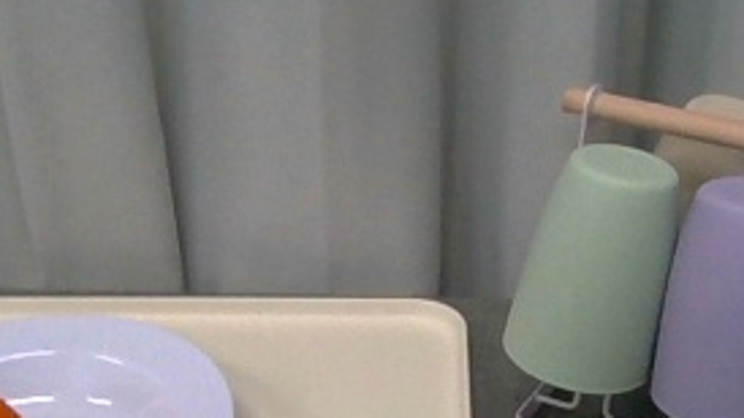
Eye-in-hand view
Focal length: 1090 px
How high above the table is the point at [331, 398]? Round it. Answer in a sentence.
It's 0 centimetres up.
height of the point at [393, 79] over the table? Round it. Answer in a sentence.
Its height is 16 centimetres.
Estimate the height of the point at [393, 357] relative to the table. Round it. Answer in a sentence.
Its height is 0 centimetres.
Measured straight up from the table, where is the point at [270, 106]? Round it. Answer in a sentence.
Its height is 14 centimetres.
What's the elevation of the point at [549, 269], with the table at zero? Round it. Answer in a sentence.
Its height is 12 centimetres.
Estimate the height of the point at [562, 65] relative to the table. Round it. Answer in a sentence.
Its height is 17 centimetres.
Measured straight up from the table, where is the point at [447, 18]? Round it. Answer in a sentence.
It's 19 centimetres up.
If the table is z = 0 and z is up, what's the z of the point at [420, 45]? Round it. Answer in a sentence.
Its height is 18 centimetres.
